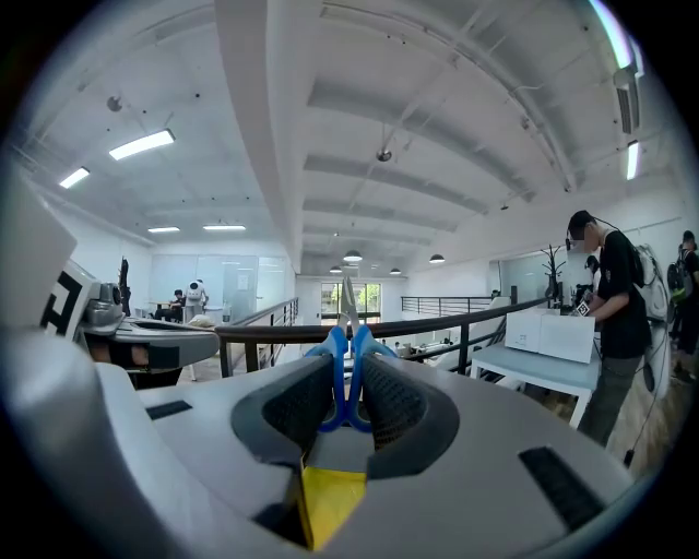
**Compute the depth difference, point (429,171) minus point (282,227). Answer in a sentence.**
Relative to the camera, point (429,171) is deeper than point (282,227) by 0.67 metres.

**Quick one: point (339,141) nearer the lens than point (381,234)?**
yes

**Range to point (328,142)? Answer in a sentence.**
From where the picture was taken, point (328,142) is about 2.28 metres away.

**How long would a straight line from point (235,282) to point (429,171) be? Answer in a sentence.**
The Euclidean distance from point (235,282) to point (429,171) measures 5.91 metres.

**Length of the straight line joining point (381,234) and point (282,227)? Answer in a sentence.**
As the crow flies, point (381,234) to point (282,227) is 4.20 metres.

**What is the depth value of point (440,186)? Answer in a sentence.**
Relative to the camera, point (440,186) sits at a depth of 3.26 metres.

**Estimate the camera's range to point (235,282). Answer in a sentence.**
From the lens, point (235,282) is about 4.49 metres away.

